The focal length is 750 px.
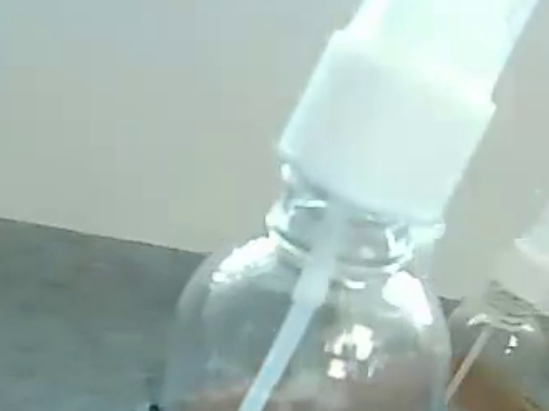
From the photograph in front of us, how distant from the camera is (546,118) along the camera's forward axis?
1.438ft

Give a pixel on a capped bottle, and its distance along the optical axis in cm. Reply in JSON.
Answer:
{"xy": [306, 380], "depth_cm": 10.0}

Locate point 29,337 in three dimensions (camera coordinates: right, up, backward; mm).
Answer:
(-128, -69, -381)

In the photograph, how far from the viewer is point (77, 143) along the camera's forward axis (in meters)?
0.458

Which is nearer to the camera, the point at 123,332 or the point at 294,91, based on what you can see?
the point at 123,332

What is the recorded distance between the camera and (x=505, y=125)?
1.448ft

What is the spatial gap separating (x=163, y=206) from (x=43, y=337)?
123 mm

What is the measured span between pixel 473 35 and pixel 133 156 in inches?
15.45

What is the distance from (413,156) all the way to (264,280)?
2.9cm

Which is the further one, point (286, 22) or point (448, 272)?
point (448, 272)

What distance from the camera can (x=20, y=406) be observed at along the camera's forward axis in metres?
0.334

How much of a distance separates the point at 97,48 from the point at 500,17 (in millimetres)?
380

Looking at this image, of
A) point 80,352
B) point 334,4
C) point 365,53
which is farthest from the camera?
point 334,4

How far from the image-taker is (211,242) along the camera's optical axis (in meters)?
0.482

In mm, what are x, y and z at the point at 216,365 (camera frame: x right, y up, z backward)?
(-8, -23, -105)

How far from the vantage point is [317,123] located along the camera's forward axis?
90 millimetres

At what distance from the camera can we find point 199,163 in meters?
0.460

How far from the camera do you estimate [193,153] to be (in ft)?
1.502
